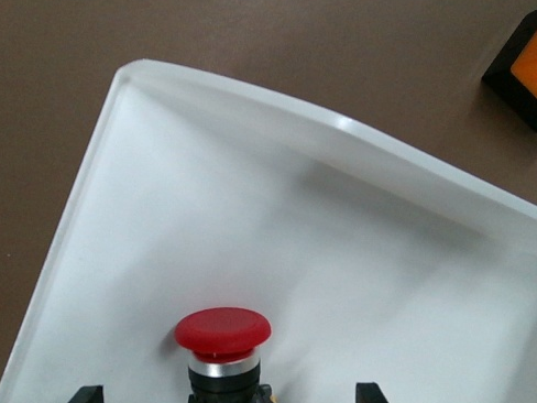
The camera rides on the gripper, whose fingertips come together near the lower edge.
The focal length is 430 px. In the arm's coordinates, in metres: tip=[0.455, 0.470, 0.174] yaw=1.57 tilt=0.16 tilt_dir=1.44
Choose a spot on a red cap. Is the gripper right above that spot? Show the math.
Red cap: pixel (219, 334)
Going straight down, the gripper lands at: (227, 381)
Gap right in the picture ≈ -0.002 m
Gap up in the picture ≈ 0.019 m
Picture right, in the arm's axes = (cos(yaw), sin(yaw)) = (cos(1.57), sin(1.57)) = (0.001, 1.000)
Picture up, in the arm's axes = (-sin(yaw), cos(yaw)) = (-1.000, 0.001)
Move = gap right × picture right + gap up × picture up = -0.002 × (0.001, 1.000) + 0.019 × (-1.000, 0.001) = (-0.019, -0.002) m
Target = tip + move = (0.455, 0.470) + (-0.019, -0.002) = (0.436, 0.468) m
Length of the move = √((-0.019)² + (-0.002)²) = 0.019 m
Lined up (within 0.02 m)? 0.019 < 0.02, so yes
